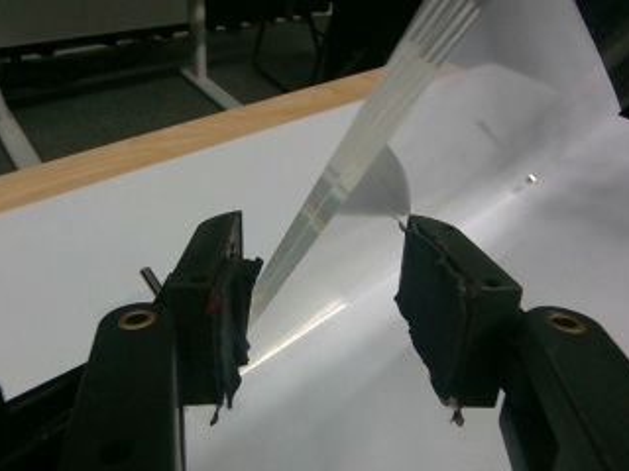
the spot at <219, 69> vs the spot at <262, 409> closest: spot at <262, 409>
the spot at <228, 57> depth estimate (m): 2.14
estimated depth of the spot at <213, 73> (m): 1.97
lens-to-spot at <521, 263> distance (m): 0.30
estimated depth of the spot at <341, 89> (m): 0.51
the spot at <209, 67> depth estimate (m): 2.01
measured distance the spot at <341, 89> to the spot at <219, 69> (m): 1.70
